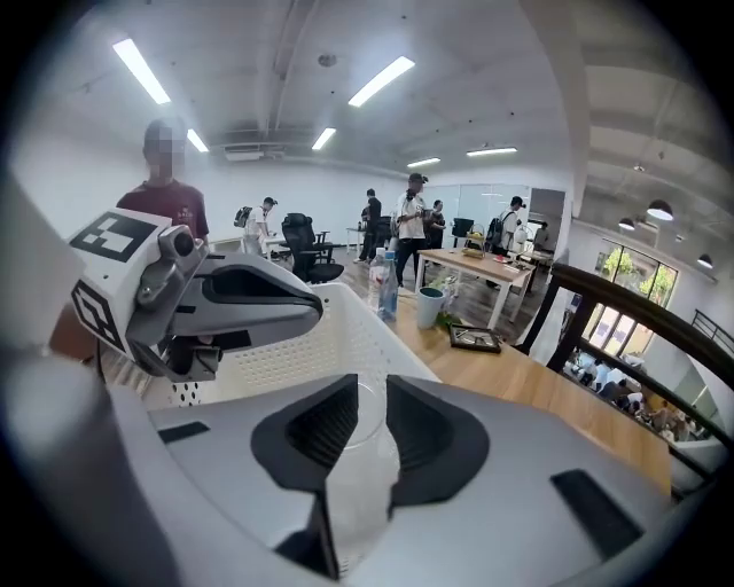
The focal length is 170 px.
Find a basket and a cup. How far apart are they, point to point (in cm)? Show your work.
Basket: pixel (350, 341), depth: about 28.6 cm
Cup: pixel (431, 298), depth: about 48.6 cm
Difference in the image plane: about 21.9 cm
Depth difference = 48.6 - 28.6 = 20.0 cm
Straight-line distance = sqrt(difference in the image plane^2 + depth difference^2) = sqrt(21.9^2 + 20.0^2) = 29.7 cm
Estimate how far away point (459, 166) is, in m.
4.13
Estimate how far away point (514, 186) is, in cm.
317.9
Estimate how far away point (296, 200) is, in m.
4.20
